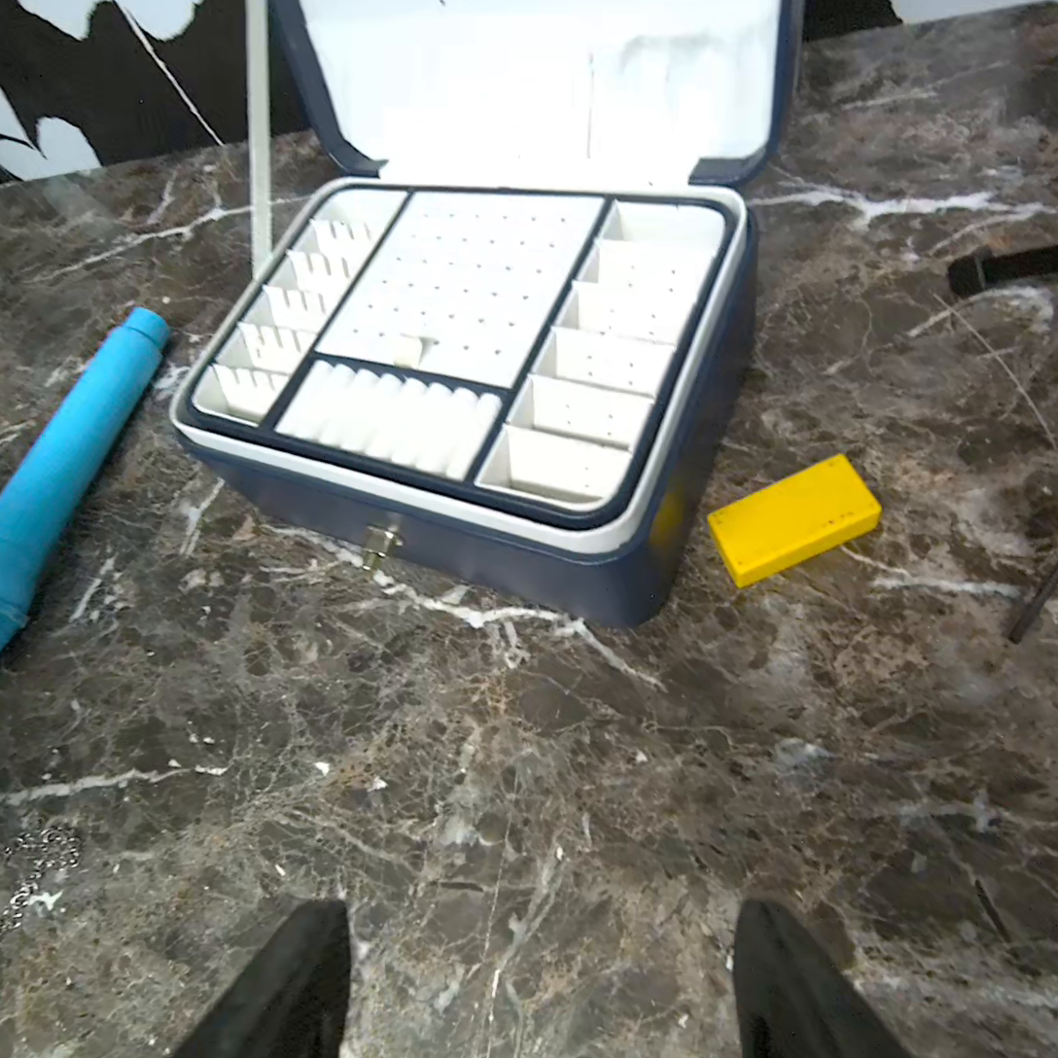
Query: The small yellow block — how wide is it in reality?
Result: 0.030 metres
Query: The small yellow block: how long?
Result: 0.060 metres
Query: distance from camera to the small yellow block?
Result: 0.255 metres
